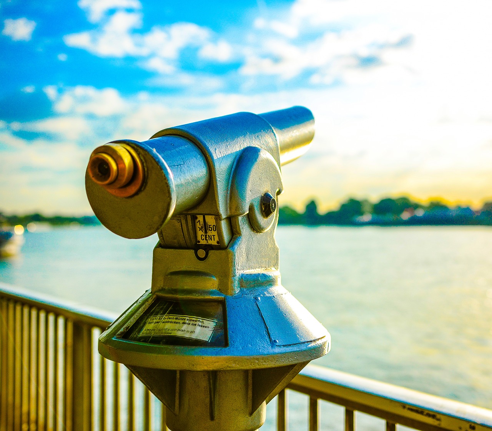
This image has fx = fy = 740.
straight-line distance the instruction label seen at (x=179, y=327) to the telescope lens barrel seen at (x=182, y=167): 25.3 cm.
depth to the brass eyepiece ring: 105.2 cm.
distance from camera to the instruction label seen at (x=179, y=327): 116.8 cm.
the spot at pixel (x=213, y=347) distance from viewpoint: 113.1 cm.
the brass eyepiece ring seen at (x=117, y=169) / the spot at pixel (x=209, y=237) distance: 22.2 cm.
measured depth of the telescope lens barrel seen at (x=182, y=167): 111.6 cm.
